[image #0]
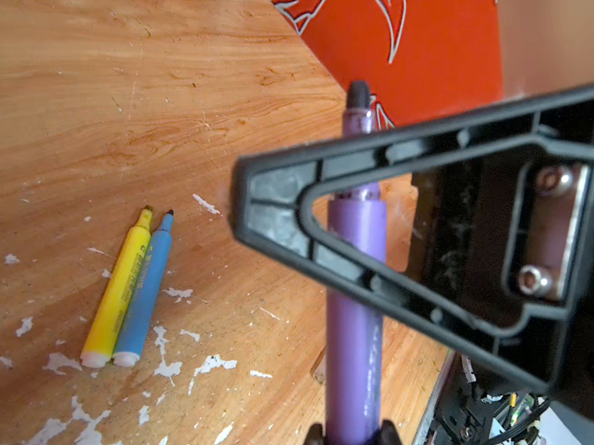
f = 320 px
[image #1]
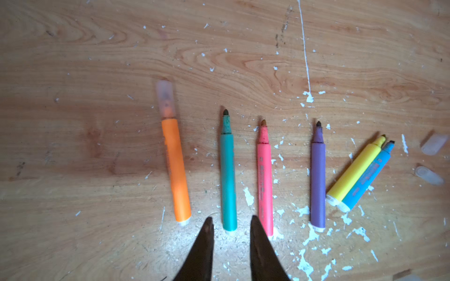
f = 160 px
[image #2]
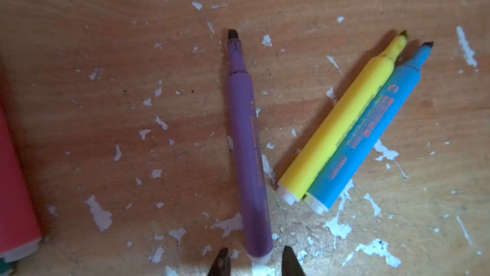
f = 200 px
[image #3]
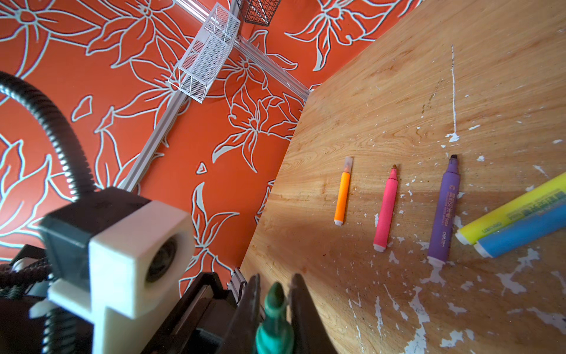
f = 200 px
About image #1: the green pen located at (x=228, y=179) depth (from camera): 0.17 m
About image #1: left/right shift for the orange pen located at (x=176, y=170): 0.05 m left
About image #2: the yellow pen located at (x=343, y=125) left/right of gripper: right
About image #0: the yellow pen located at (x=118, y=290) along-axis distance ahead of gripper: 0.13 m
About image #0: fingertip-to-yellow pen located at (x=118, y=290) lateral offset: 0.15 m left
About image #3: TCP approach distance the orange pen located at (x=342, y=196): 0.25 m
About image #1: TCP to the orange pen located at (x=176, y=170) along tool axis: 0.06 m
